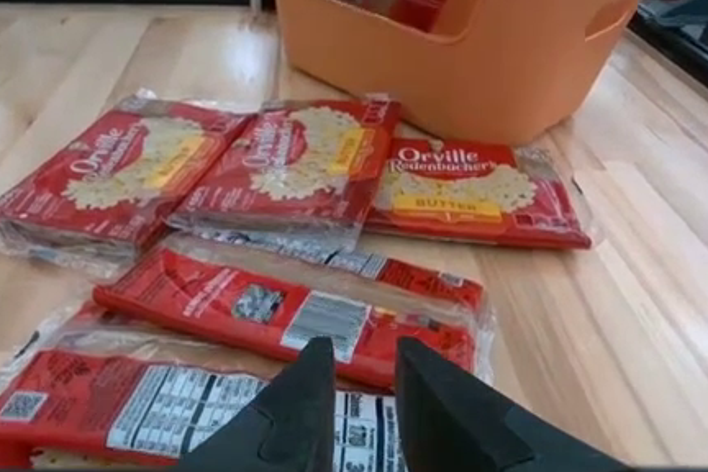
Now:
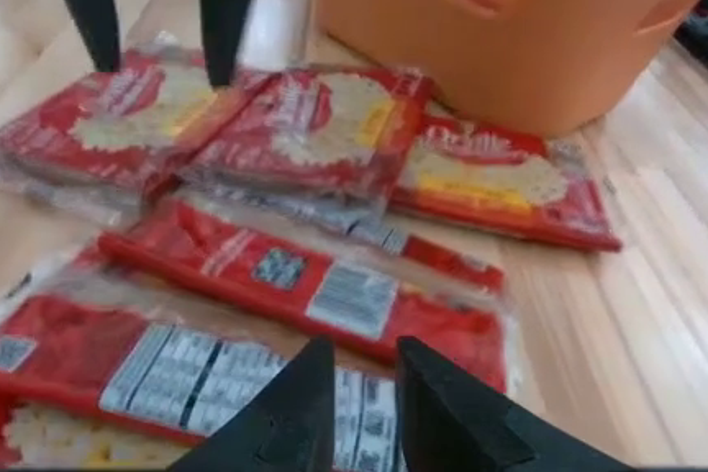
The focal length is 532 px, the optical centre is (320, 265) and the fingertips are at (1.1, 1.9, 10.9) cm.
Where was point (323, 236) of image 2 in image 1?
[301, 268]
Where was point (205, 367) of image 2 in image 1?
[201, 400]
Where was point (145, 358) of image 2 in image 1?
[145, 397]
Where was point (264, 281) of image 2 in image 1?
[243, 316]
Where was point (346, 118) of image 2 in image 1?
[320, 151]
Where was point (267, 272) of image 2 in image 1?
[246, 308]
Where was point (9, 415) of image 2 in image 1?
[28, 462]
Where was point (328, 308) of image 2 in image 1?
[303, 338]
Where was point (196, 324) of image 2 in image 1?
[190, 362]
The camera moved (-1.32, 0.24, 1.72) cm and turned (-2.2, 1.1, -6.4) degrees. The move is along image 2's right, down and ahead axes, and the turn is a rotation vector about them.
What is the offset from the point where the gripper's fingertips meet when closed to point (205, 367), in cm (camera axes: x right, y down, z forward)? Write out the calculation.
In image 1: (201, 400)
Lens distortion: small
Without the rotation = (201, 400) rotated by (2.2, -1.1, 6.4) degrees = (178, 365)
Parallax in x = 178 − 205 = -27 px
Pixels from centre = 178 − 320 = -142 px
Depth = (focal length × move right − pixels from centre × move ahead) / parallax = (532 × (-1.32) − (-142) × 1.72) / (-27) = (-702.24 − (-244.24)) / (-27) = -458 / (-27) = 17.0 cm
Right of the camera = (x − centre x) × depth / focal length = (205 − 320) × 17.0 / 532 = -3.7 cm
Down from the camera = (y − centre y) × depth / focal length = (367 − 265) × 17.0 / 532 = 3.3 cm
Offset = (right, down, depth) − fingertips = (-3.7, 3.3, 17.0) − (1.1, 1.9, 10.9) = (-4.8, 1.4, 6.1) cm
Between the fingers? no
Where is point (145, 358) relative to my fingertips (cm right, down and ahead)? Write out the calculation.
In image 1: (145, 397)
Lens distortion: small
Without the rotation = (145, 397) rotated by (2.2, -1.1, 6.4) degrees = (123, 356)
Parallax in x = 123 − 145 = -22 px
Pixels from centre = 123 − 320 = -197 px
Depth = (focal length × move right − pixels from centre × move ahead) / parallax = (532 × (-1.32) − (-197) × 1.72) / (-22) = (-702.24 − (-338.84)) / (-22) = -363.4 / (-22) = 16.5 cm
Right of the camera = (x − centre x) × depth / focal length = (145 − 320) × 16.5 / 532 = -5.4 cm
Down from the camera = (y − centre y) × depth / focal length = (358 − 265) × 16.5 / 532 = 2.9 cm
Offset = (right, down, depth) − fingertips = (-5.4, 2.9, 16.5) − (1.1, 1.9, 10.9) = (-6.5, 1.0, 5.6) cm
Between the fingers? no
